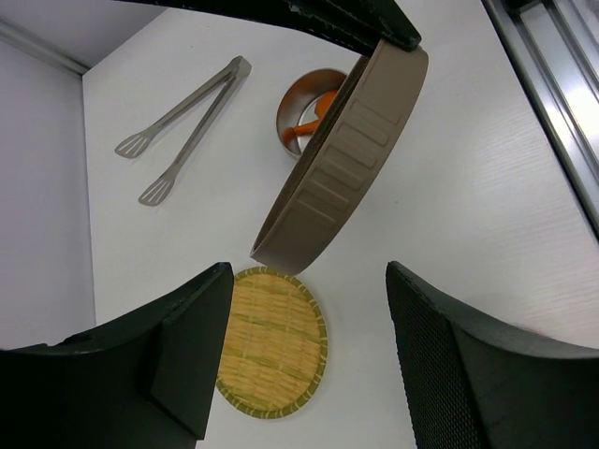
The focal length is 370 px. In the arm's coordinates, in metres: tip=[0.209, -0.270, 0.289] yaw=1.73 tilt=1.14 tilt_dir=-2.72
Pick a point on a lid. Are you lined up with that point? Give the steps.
Lid: pixel (347, 168)
Spot straight below the gripper: (306, 272)
Gap right in the image: about 0.032 m
Gap up in the image: about 0.029 m
Image right, in the arm's axes = (cos(yaw), sin(yaw)) = (cos(1.73), sin(1.73)) = (-0.159, 0.987)
Image up, in the arm's axes = (-sin(yaw), cos(yaw)) = (-0.987, -0.159)
Move = gap right * image right + gap up * image up = 0.032 * (-0.159, 0.987) + 0.029 * (-0.987, -0.159) = (-0.034, 0.027) m
New position = tip + move = (0.209, -0.270) + (-0.034, 0.027) = (0.175, -0.243) m
Length of the move = sqrt((-0.034)^2 + 0.027^2) = 0.043 m
Lined up (within 0.02 m)? 0.043 >= 0.02, so no
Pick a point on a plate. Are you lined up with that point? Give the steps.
Plate: pixel (277, 342)
Spot straight below the gripper: (306, 272)
Gap right in the image: about -0.190 m
Gap up in the image: about -0.063 m
Image right, in the arm's axes = (cos(yaw), sin(yaw)) = (cos(1.73), sin(1.73)) = (-0.159, 0.987)
Image up, in the arm's axes = (-sin(yaw), cos(yaw)) = (-0.987, -0.159)
Move = gap right * image right + gap up * image up = -0.190 * (-0.159, 0.987) + (-0.063) * (-0.987, -0.159) = (0.092, -0.178) m
New position = tip + move = (0.209, -0.270) + (0.092, -0.178) = (0.301, -0.448) m
Length of the move = sqrt(0.092^2 + (-0.178)^2) = 0.200 m
Lined up (within 0.02 m)? 0.200 >= 0.02, so no
